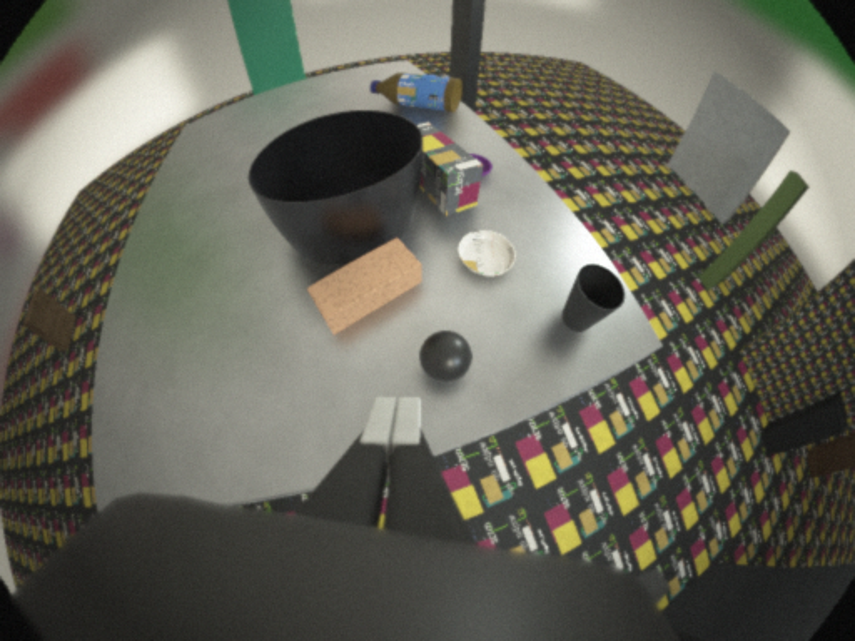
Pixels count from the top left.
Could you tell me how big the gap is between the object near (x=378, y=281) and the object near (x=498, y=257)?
roughly 46 mm
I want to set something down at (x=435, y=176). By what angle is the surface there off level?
roughly 89°
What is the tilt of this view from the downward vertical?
roughly 28°
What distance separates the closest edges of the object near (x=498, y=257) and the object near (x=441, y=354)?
roughly 79 mm
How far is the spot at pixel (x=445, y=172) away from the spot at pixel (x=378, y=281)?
roughly 140 mm
